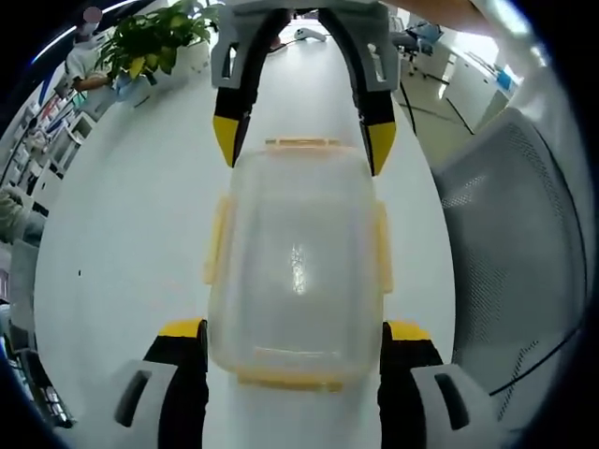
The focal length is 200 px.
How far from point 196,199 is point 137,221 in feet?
0.381

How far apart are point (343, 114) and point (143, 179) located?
35.8cm

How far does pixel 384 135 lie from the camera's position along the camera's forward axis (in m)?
0.112

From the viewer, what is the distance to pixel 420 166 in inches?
9.20

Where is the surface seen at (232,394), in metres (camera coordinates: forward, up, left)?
(0.147, -0.171, 0.068)

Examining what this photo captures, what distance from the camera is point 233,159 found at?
145mm

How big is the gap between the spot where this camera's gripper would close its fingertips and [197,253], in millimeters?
139

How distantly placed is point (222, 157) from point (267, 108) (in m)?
0.127

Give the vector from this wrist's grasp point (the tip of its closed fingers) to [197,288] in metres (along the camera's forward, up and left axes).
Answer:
(0.066, -0.012, 0.106)

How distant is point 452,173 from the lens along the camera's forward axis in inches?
8.09

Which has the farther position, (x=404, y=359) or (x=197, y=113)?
(x=197, y=113)

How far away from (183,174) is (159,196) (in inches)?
1.99

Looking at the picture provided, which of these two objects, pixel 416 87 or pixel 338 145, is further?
pixel 416 87

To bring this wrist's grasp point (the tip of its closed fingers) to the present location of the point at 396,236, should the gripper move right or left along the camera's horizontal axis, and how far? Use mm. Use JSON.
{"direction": "right", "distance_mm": 112}

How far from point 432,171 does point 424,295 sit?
7.19 inches

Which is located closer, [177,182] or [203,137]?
[177,182]

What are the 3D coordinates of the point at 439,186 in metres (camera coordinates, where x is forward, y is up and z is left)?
(0.233, 0.066, -0.211)

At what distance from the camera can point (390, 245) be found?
19.7 cm

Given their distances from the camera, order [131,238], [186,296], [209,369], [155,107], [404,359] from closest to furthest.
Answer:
[404,359], [209,369], [186,296], [131,238], [155,107]

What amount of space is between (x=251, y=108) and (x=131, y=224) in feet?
0.864

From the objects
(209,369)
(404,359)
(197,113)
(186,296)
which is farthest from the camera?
(197,113)

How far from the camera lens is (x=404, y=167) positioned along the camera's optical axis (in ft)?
0.765

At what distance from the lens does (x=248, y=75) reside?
0.097 metres

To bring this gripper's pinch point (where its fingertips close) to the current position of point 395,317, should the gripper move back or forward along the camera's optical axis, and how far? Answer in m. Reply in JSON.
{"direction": "forward", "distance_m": 0.045}

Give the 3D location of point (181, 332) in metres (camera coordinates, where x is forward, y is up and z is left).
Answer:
(0.078, -0.051, 0.059)

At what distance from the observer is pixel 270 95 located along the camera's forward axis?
12.18 inches

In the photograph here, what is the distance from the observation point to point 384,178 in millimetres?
228
